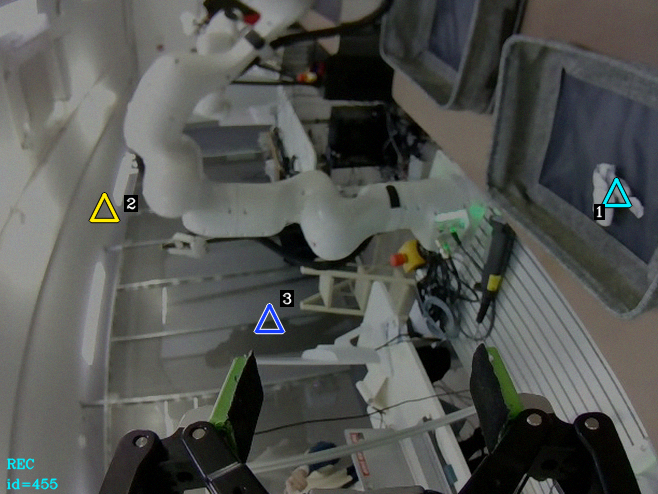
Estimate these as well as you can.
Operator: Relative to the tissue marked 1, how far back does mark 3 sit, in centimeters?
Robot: About 293 cm.
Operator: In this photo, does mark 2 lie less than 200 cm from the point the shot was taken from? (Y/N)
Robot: N.
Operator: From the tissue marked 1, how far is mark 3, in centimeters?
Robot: About 311 cm.
